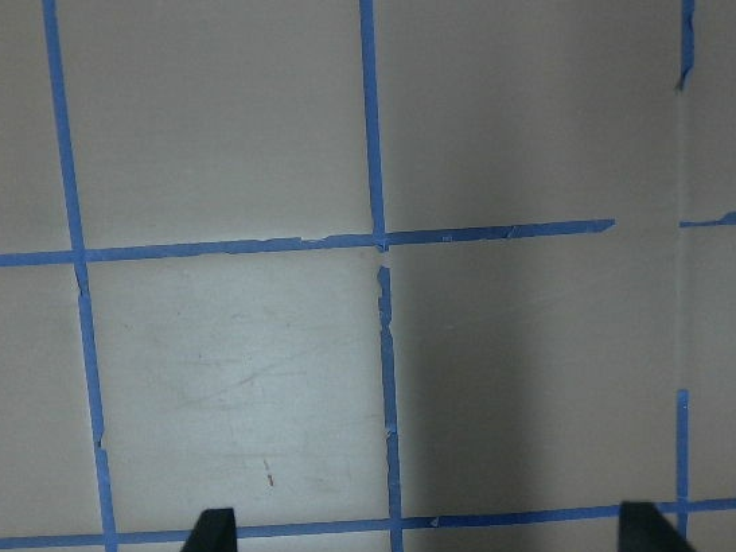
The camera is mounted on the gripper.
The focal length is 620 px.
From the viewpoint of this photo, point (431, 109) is 48.4 centimeters away.
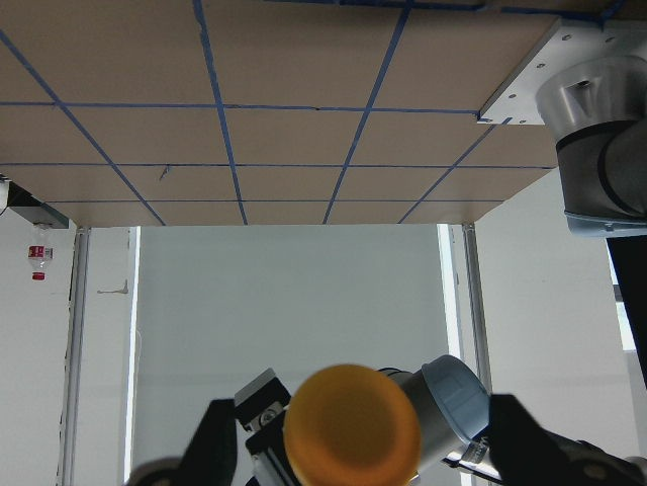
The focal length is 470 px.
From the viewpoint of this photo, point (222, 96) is 71.4 centimeters away.
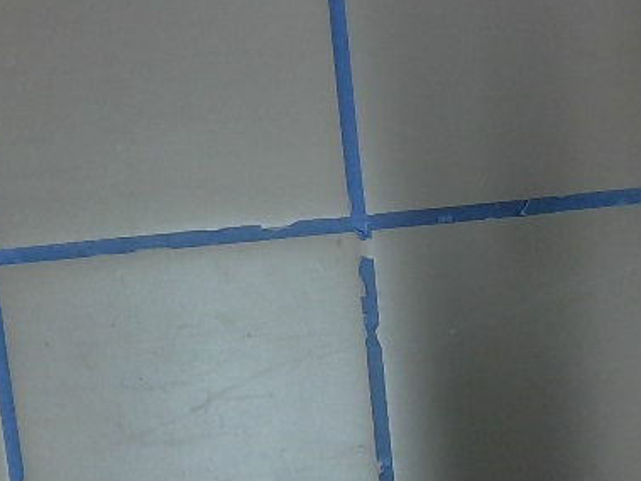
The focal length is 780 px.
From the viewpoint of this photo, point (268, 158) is 49.6 centimeters away.
